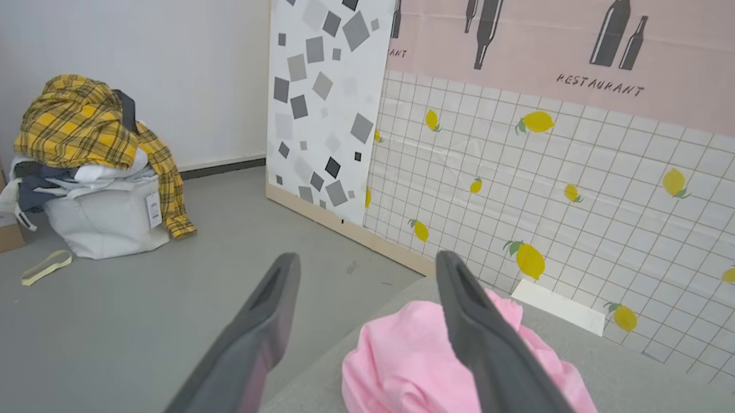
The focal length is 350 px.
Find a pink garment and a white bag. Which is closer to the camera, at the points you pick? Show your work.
Pink garment: pixel (409, 393), depth ≈ 26.4 cm
White bag: pixel (102, 222), depth ≈ 102.6 cm
Depths: 26.4 < 102.6
Closer to the camera: pink garment
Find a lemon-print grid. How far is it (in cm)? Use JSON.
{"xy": [638, 247], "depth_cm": 78.3}
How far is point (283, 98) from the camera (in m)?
1.308
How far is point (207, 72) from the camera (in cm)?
155.3
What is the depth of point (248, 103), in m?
1.776
